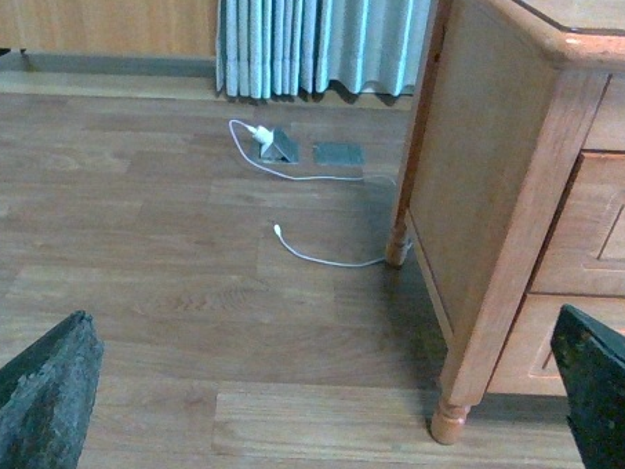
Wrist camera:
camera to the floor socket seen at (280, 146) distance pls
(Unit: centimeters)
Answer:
131.5 centimeters
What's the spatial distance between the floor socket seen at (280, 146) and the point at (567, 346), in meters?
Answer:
1.243 meters
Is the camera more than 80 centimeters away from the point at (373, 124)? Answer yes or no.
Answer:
Yes
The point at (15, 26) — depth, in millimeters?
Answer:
1521 millimeters
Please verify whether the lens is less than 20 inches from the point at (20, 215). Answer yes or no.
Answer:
No
